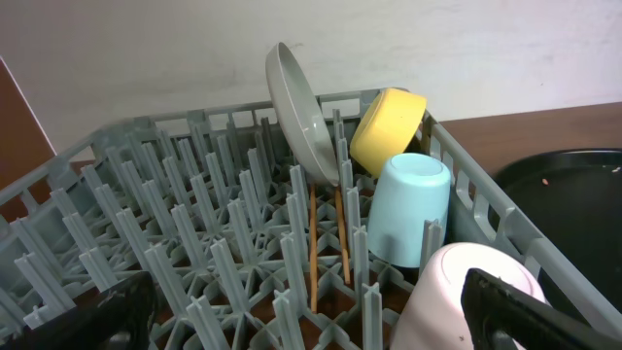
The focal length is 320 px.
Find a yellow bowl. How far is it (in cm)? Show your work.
Location: (390, 131)
Opposite edges: (363, 166), (409, 93)
Apparent size = sqrt((409 - 363)^2 + (166 - 93)^2) = 86 px
Physical size: about 10.1 cm
Distance from the camera = focal length * physical size / apparent size = 320 * 10.1 / 86 = 37.6 cm
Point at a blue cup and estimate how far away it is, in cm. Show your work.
Location: (413, 219)
Opposite edges: (396, 265), (424, 154)
Apparent size = sqrt((424 - 396)^2 + (265 - 154)^2) = 114 px
Physical size: about 10.1 cm
Distance from the camera = focal length * physical size / apparent size = 320 * 10.1 / 114 = 28.4 cm
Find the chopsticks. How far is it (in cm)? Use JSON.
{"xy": [313, 242], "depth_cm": 32.2}
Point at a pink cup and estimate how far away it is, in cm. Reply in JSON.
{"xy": [433, 300], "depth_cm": 16.2}
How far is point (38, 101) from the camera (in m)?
0.608
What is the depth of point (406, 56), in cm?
56.0
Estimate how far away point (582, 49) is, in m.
0.548
